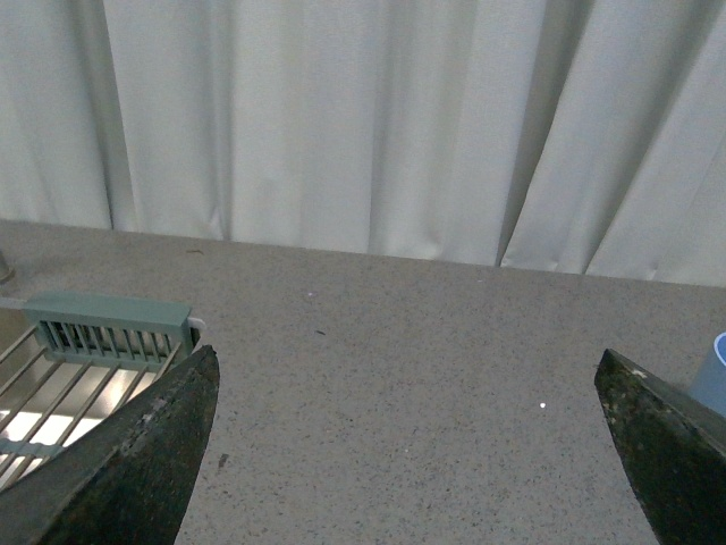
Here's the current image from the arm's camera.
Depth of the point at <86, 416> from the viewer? It's about 43 cm away.
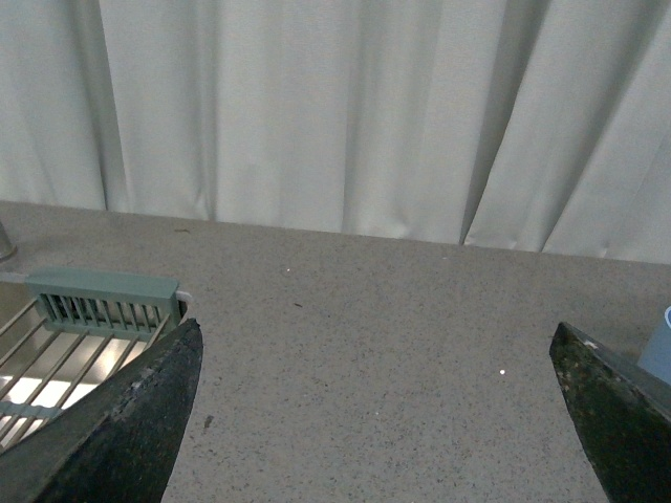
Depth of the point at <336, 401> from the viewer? It's about 40 cm away.
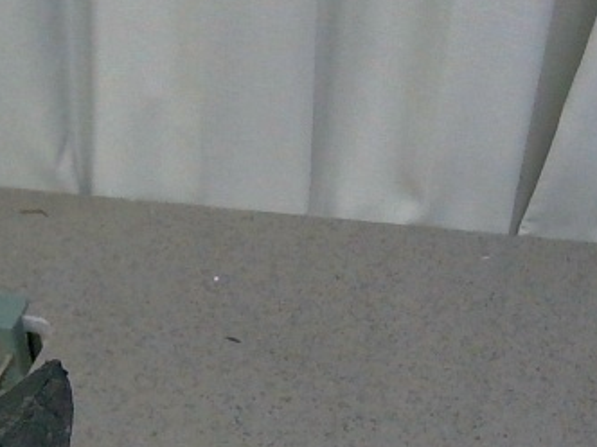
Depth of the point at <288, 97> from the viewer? It's about 60 cm away.
